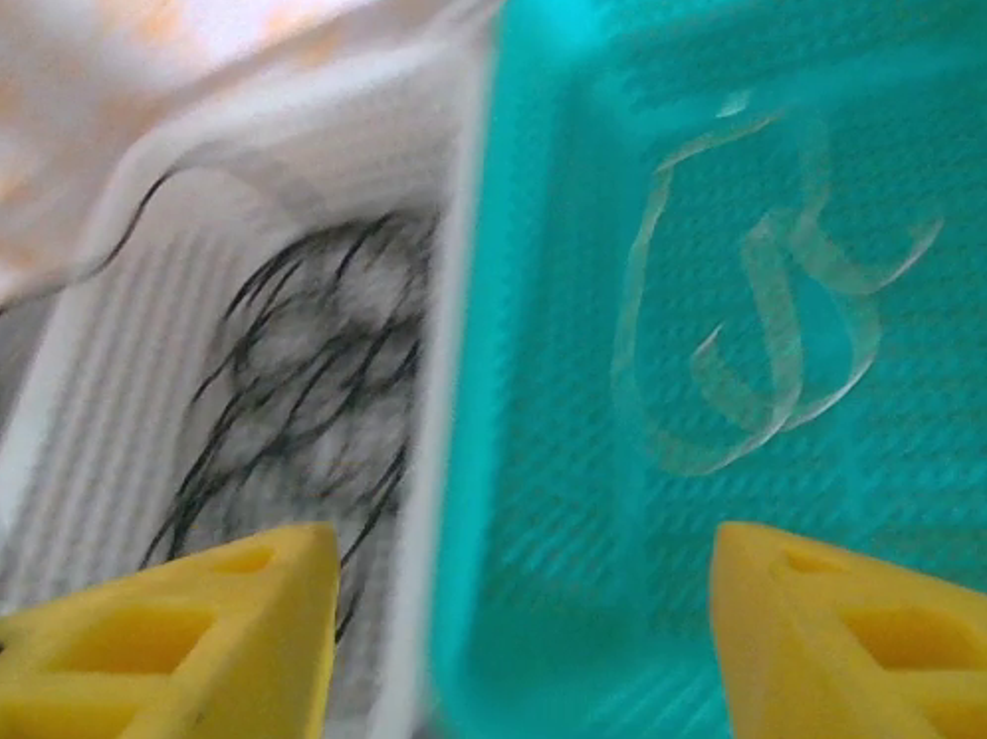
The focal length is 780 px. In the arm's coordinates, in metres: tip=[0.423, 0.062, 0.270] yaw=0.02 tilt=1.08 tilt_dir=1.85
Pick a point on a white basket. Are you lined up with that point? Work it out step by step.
White basket: pixel (86, 468)
Spot straight below the gripper: (823, 691)
Error right in the picture ≈ -0.352 m
Error up in the picture ≈ 0.114 m
Picture right, in the arm's axes = (cos(yaw), sin(yaw)) = (cos(0.02), sin(0.02)) = (1.000, 0.020)
Picture up, in the arm's axes = (-sin(yaw), cos(yaw)) = (-0.020, 1.000)
Move = error right · picture right + error up · picture up = -0.352 · (1.000, 0.020) + 0.114 · (-0.020, 1.000) = (-0.354, 0.107) m
Target = tip + move = (0.423, 0.062) + (-0.354, 0.107) = (0.069, 0.169) m
Distance to move = √((-0.354)² + 0.107²) = 0.370 m
Lined up (within 0.02 m)? 0.370 ≥ 0.02, so no
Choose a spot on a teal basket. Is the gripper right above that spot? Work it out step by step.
Teal basket: pixel (813, 260)
Spot straight below the gripper: (823, 691)
Error right in the picture ≈ 0.033 m
Error up in the picture ≈ 0.179 m
Picture right, in the arm's axes = (cos(yaw), sin(yaw)) = (cos(0.02), sin(0.02)) = (1.000, 0.020)
Picture up, in the arm's axes = (-sin(yaw), cos(yaw)) = (-0.020, 1.000)
Move = error right · picture right + error up · picture up = 0.033 · (1.000, 0.020) + 0.179 · (-0.020, 1.000) = (0.029, 0.180) m
Target = tip + move = (0.423, 0.062) + (0.029, 0.180) = (0.452, 0.242) m
Distance to move = √(0.029² + 0.180²) = 0.182 m
Lined up (within 0.02 m)? 0.182 ≥ 0.02, so no
